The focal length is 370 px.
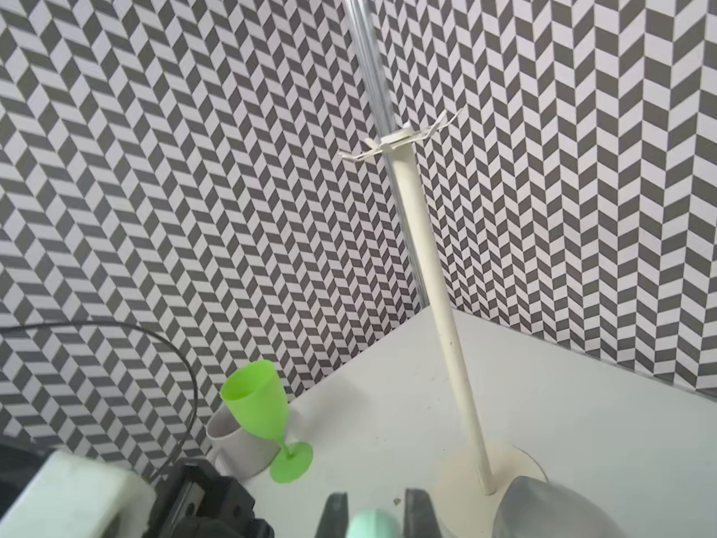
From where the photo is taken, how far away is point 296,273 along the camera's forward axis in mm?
752

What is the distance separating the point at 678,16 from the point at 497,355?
1.530 ft

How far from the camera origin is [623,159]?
0.446 meters

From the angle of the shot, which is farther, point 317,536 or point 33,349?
point 33,349

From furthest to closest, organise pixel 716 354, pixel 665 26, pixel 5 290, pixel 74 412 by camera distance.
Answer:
pixel 74 412 > pixel 5 290 > pixel 716 354 > pixel 665 26

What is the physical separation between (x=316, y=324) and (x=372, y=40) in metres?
0.520

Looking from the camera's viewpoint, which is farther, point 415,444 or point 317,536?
point 415,444

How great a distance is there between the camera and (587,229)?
509 mm

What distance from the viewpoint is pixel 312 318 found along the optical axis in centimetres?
79.4

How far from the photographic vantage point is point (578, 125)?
469 millimetres

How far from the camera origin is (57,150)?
1.673 ft

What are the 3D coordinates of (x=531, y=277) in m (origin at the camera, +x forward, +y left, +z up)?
(0.615, -0.279, -0.015)

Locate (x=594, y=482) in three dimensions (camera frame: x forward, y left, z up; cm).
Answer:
(42.8, -27.3, -23.2)

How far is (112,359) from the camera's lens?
23.43 inches

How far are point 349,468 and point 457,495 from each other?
6.18 inches

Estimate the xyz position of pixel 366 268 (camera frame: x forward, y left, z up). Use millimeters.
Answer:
(848, -17, -3)

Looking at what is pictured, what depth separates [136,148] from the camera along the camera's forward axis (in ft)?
1.838

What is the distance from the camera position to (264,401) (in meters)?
0.519

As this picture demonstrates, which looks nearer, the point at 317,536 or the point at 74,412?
the point at 317,536

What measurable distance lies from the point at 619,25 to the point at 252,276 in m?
0.605

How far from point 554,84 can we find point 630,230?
0.189 metres

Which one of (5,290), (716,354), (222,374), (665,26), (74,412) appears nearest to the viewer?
(665,26)

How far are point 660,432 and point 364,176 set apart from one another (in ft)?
2.010
